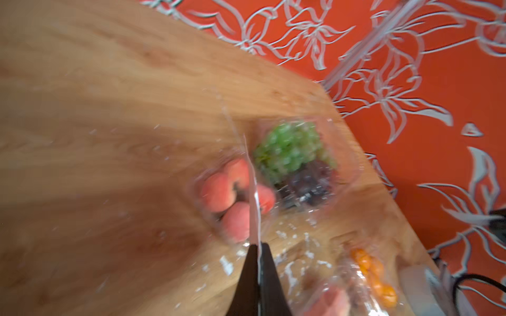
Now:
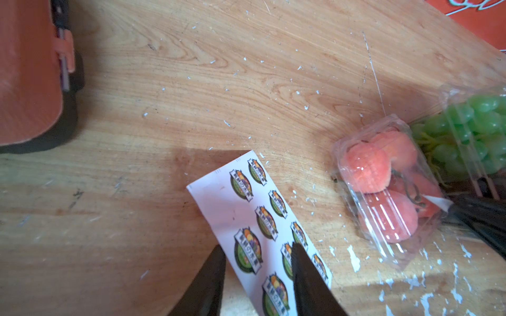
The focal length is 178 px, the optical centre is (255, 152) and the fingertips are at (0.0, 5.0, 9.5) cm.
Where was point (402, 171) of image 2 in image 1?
[245, 186]
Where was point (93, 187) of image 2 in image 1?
out of view
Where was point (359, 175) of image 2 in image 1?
[209, 200]
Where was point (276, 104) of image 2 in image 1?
[133, 164]
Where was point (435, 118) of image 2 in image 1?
[263, 142]
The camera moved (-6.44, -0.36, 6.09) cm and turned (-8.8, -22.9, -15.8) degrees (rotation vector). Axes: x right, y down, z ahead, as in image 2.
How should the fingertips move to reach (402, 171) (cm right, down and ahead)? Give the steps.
Match in image 1: (245, 186)
Lens distortion: small
Without the rotation = (245, 186) rotated by (8.8, 22.9, 15.8) degrees = (312, 165)
Shift in x = 312 - 402 = -90 px
Pixels from centre = 312 - 255 = 57 px
Depth = (focal length * move right - pixels from centre * move ahead) / shift = (178 * (-6.44) - 57 * 6.09) / (-90) = (-1146.32 - 347.13) / (-90) = -1493.45 / (-90) = 16.6 cm
Right of the camera = (x - centre x) * depth / focal length = (402 - 255) * 16.6 / 178 = 13.7 cm
Down from the camera = (y - centre y) * depth / focal length = (171 - 152) * 16.6 / 178 = 1.8 cm
Offset = (right, down, depth) - fingertips = (13.7, 1.8, 16.6) - (0.0, 5.0, 9.5) = (13.7, -3.2, 7.1) cm
Is that point where the fingertips would close? no
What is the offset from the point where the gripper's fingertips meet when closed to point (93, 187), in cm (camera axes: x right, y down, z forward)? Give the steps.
Match in image 1: out of view, so can't triangulate
Depth by eye ~ 11.0 cm
Right of the camera ~ -10.1 cm
Down from the camera ~ 2.0 cm
Offset = (right, down, depth) - fingertips = (-10.1, 2.0, 11.0) - (0.0, 5.0, 9.5) = (-10.1, -3.0, 1.5) cm
Is that point where the fingertips would close? no
